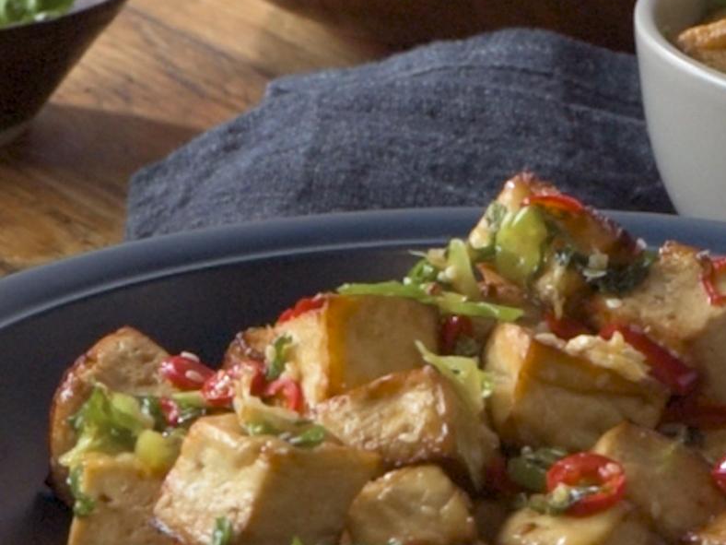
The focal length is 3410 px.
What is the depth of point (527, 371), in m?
0.66
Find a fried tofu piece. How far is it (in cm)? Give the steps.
Pixel: (259, 489)
Opposite edges: (160, 494), (379, 470)
Span in pixels = √((379 − 160)² + (494 − 470)²) = 220 px
Real span ≈ 4.1 cm
Distance from the camera = focal length × real span / span in pixels = 3410 × 4.1 / 220 = 63.5 cm
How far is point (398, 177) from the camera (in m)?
0.85
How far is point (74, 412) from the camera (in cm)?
68.0
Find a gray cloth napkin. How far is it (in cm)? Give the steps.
Pixel: (416, 136)
Opposite edges: (134, 177), (639, 105)
Span in pixels = √((639 − 134)² + (177 − 105)²) = 510 px
Real span ≈ 13.1 cm
Distance from the camera = focal length × real span / span in pixels = 3410 × 13.1 / 510 = 87.6 cm
